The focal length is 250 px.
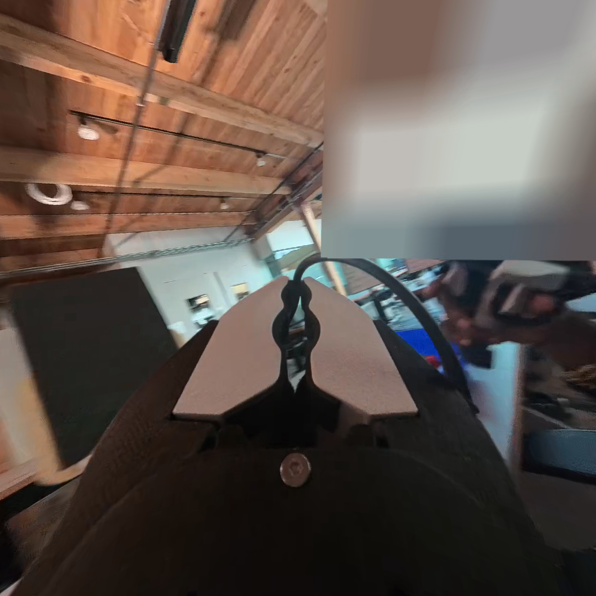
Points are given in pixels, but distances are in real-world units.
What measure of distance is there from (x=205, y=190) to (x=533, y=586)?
4.394 m

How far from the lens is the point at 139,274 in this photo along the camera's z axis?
765 mm

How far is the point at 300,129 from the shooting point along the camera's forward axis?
12.208 feet

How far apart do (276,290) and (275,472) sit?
0.074 metres

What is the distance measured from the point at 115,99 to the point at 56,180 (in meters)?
1.030

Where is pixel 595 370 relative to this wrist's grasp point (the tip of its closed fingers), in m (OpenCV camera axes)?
(0.293, 0.080, 0.102)

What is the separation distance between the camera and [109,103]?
2.381 m

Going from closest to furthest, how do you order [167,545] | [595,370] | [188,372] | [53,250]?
[167,545]
[188,372]
[595,370]
[53,250]

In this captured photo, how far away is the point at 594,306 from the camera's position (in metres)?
0.556

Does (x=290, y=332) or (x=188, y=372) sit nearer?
(x=188, y=372)

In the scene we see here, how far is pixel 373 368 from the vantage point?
7.5cm

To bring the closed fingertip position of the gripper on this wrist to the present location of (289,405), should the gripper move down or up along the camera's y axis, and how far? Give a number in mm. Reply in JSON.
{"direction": "down", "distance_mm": 171}

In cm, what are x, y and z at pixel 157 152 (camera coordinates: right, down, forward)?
(-178.6, -184.5, 318.0)

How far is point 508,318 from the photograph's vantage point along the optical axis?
22.1cm

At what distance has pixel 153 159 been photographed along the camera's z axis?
10.638ft

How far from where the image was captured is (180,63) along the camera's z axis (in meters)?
2.298

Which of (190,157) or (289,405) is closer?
(289,405)

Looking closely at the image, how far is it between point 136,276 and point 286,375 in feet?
2.767

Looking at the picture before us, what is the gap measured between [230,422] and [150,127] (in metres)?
3.726

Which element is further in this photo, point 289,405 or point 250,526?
point 289,405

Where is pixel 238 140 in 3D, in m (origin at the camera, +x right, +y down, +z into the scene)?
(-0.838, -2.236, 3.542)

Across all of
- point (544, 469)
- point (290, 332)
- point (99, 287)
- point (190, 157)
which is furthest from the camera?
point (190, 157)

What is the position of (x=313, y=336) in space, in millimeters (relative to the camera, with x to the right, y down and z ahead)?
(6, 15, 100)

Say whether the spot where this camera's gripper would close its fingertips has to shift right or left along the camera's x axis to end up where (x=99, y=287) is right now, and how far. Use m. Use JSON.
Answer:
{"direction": "left", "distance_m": 0.543}

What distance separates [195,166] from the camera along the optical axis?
3707 mm

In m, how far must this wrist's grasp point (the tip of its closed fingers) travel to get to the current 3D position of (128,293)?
0.752

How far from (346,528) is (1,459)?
9.801 feet
